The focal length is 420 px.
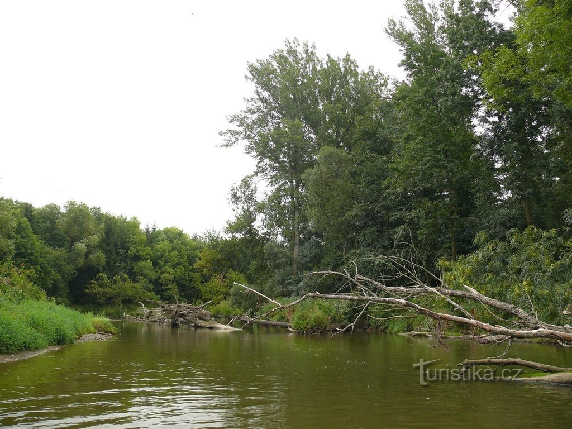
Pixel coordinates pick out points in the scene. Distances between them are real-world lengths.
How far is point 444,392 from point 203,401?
4.00m

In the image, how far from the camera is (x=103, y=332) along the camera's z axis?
64.9 ft

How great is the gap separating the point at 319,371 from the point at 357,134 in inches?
962

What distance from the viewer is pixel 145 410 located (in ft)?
19.1

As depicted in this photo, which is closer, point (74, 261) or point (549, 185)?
point (549, 185)

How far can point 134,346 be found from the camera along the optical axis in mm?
14562

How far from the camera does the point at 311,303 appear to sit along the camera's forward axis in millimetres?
25531

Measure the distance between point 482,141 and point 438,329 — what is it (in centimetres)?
1518

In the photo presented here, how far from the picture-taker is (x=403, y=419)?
5.30 metres

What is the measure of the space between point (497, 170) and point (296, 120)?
17.0 metres

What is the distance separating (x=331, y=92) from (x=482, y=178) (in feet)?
55.8

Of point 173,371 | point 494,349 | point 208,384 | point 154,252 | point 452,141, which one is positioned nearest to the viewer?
point 208,384

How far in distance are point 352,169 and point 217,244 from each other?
15.4m

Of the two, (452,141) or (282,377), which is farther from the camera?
(452,141)

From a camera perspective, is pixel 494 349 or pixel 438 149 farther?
pixel 438 149

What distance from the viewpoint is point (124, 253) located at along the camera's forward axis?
60.8 meters

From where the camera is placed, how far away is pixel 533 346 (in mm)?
14500

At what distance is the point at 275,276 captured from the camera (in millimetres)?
33094

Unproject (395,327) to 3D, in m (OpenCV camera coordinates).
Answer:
(5.91, 6.12, 22.45)

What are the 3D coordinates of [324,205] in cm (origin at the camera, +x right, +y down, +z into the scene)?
(267, -63, 2858)

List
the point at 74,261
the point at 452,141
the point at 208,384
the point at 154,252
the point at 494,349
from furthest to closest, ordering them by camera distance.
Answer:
the point at 154,252, the point at 74,261, the point at 452,141, the point at 494,349, the point at 208,384

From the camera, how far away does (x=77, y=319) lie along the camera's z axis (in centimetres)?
1767

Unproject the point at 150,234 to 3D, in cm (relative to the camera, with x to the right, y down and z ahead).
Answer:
(-2312, 348, 7088)
